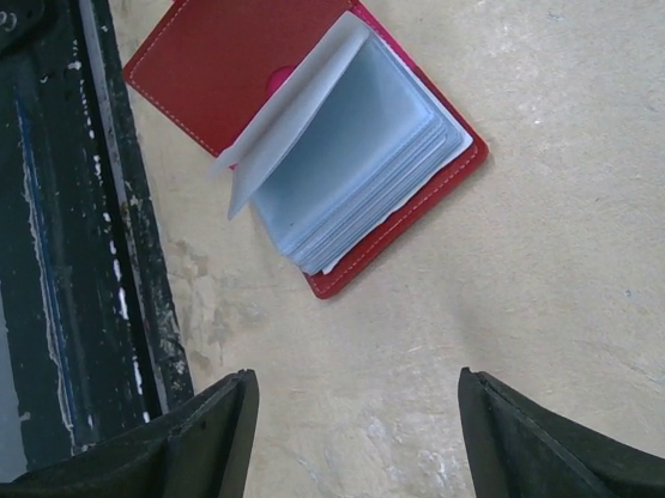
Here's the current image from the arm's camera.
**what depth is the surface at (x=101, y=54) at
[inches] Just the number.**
14.0

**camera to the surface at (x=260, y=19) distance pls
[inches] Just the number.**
9.6

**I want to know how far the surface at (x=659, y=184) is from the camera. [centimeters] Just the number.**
18.9

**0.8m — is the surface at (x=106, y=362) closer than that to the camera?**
Yes

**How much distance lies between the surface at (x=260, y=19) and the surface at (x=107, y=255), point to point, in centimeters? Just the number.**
17.6

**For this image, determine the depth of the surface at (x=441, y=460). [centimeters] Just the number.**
22.1

